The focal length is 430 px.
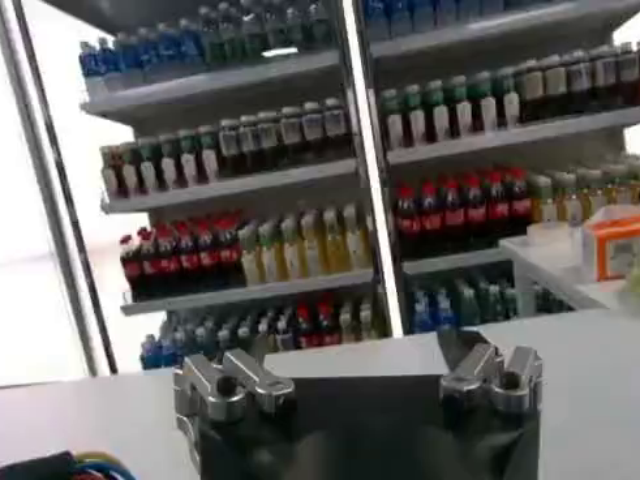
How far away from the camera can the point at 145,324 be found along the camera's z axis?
2247 mm

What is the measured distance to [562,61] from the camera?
1281 millimetres

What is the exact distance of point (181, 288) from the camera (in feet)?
4.981

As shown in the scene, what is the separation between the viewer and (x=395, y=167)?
1.572m

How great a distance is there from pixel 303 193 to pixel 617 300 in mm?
1244

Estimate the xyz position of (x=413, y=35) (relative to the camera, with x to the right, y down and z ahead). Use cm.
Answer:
(29.1, -62.8, 132.3)

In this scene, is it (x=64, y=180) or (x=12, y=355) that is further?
(x=12, y=355)

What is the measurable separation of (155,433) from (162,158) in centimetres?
114.4

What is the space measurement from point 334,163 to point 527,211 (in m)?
0.627

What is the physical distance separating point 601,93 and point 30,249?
8.583 feet

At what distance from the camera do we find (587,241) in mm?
767

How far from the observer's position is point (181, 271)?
59.14 inches

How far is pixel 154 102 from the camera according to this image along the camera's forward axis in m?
1.484

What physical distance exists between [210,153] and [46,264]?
140.1cm

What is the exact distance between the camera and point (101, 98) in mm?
1506

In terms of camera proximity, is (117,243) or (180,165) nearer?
(180,165)

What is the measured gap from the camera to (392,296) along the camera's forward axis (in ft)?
4.244

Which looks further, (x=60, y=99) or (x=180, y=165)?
(x=60, y=99)

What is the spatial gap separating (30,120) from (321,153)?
1.596 meters

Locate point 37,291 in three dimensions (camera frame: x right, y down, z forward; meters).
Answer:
(-1.477, 0.270, 2.319)

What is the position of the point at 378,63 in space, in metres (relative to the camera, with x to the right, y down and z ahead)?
(0.197, -0.588, 1.437)

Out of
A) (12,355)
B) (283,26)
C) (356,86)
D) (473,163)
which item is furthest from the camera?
(12,355)

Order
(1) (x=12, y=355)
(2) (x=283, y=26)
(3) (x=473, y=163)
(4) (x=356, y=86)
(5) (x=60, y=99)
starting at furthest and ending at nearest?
(1) (x=12, y=355)
(5) (x=60, y=99)
(3) (x=473, y=163)
(2) (x=283, y=26)
(4) (x=356, y=86)
